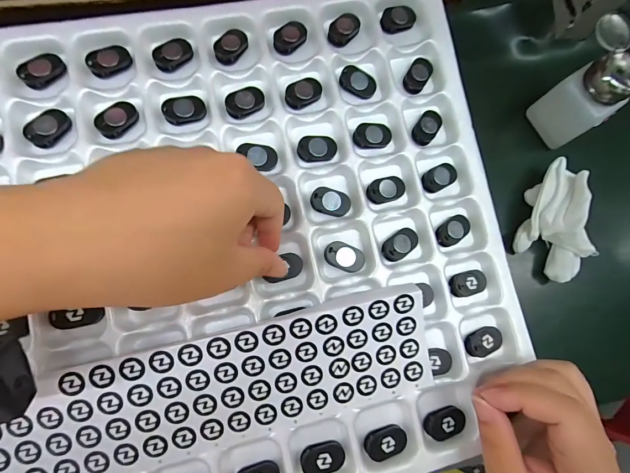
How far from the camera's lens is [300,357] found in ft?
0.654

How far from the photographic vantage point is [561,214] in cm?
29.3

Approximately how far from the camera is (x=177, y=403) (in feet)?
0.641

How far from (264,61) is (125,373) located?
226mm

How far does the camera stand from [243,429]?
0.198 metres

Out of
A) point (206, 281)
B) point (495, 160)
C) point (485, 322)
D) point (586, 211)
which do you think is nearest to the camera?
point (206, 281)

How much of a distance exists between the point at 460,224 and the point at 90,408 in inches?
10.51

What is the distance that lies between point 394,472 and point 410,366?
2.69 inches

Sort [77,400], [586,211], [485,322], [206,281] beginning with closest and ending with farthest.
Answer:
[206,281] < [77,400] < [485,322] < [586,211]

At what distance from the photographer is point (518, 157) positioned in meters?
0.340

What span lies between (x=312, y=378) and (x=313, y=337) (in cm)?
2.7

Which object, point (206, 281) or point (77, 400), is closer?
point (206, 281)

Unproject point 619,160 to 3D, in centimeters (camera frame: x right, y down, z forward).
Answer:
(53.4, -13.2, 53.8)

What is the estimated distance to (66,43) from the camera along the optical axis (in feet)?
0.803

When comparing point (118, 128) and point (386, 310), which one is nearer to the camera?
point (386, 310)

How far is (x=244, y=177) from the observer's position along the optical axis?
0.505 ft

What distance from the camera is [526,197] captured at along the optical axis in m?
0.302

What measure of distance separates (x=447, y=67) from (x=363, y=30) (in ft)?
0.238

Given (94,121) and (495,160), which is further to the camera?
(495,160)

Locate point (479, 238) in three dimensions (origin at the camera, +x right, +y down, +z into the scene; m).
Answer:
(0.128, 0.002, 0.242)

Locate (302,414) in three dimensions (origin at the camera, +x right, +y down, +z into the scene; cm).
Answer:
(-0.7, 11.4, 20.1)

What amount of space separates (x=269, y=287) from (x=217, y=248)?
83mm

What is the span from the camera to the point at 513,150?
0.346m
